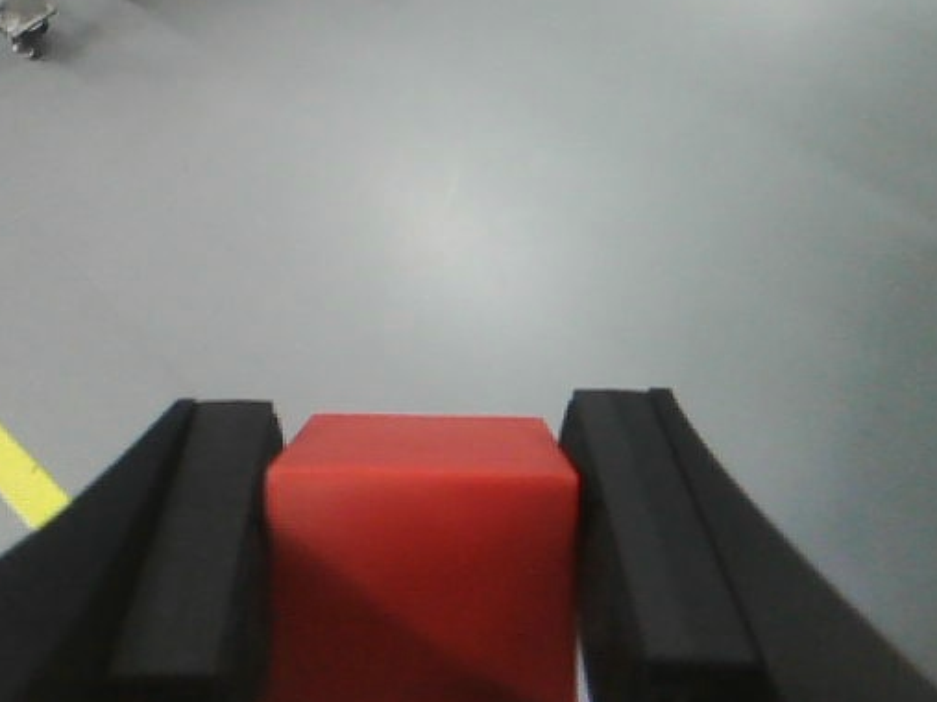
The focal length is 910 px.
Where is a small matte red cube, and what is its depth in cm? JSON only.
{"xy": [425, 529], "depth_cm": 10.7}
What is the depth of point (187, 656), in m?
0.081
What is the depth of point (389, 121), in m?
1.531
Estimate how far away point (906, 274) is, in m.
1.329
